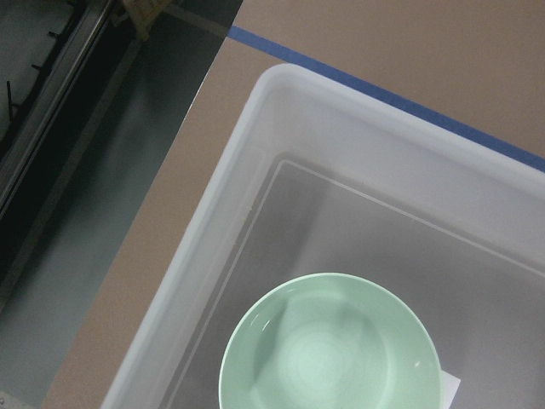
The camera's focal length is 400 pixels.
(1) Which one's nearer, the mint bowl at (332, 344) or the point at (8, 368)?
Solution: The mint bowl at (332, 344).
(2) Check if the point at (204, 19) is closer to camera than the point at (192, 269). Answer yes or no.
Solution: No.
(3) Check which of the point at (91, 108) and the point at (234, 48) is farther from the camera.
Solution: The point at (91, 108).
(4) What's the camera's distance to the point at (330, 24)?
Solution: About 290 mm.
